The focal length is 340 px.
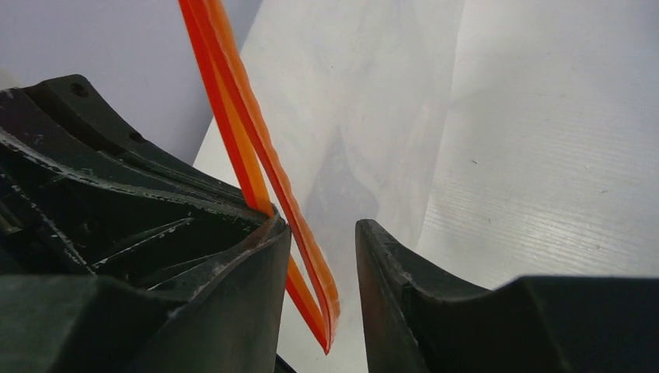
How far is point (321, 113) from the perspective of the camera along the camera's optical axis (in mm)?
488

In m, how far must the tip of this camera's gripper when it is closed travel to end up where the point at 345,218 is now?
0.267

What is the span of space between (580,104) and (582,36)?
7.0 centimetres

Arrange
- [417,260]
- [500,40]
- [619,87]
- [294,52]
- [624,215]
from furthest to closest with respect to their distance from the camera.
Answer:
[294,52] → [500,40] → [619,87] → [624,215] → [417,260]

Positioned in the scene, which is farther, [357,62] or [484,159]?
[357,62]

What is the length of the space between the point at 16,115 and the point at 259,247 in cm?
11.1

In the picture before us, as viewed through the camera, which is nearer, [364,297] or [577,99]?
[364,297]

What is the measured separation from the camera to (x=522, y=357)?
32mm

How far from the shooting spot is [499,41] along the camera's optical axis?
360mm

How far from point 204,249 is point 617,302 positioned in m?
0.149

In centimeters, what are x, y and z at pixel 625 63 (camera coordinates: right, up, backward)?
(26.0, 10.6, -28.8)

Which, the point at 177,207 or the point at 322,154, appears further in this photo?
the point at 322,154

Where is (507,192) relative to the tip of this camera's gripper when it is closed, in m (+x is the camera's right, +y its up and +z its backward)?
(0.174, 0.011, -0.168)

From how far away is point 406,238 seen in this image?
0.361 meters

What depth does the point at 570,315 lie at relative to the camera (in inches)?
1.24

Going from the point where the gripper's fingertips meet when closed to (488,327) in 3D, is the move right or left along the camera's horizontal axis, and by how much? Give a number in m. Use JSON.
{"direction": "right", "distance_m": 0.021}

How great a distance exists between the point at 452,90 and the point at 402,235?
172 mm

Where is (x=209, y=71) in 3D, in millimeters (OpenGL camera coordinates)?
(-43, 42, -123)

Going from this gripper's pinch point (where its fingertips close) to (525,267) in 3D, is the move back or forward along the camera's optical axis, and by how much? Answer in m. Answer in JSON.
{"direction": "forward", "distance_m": 0.144}

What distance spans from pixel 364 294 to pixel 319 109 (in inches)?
15.88

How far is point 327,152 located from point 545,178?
258mm

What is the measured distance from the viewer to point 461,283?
79 millimetres

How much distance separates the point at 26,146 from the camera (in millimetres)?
123

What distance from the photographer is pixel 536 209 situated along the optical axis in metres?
0.299

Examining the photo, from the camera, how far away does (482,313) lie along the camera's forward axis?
39 millimetres

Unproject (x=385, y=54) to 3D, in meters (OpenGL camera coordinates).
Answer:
(0.078, 0.175, -0.450)

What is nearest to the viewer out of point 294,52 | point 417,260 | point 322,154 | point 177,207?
point 417,260
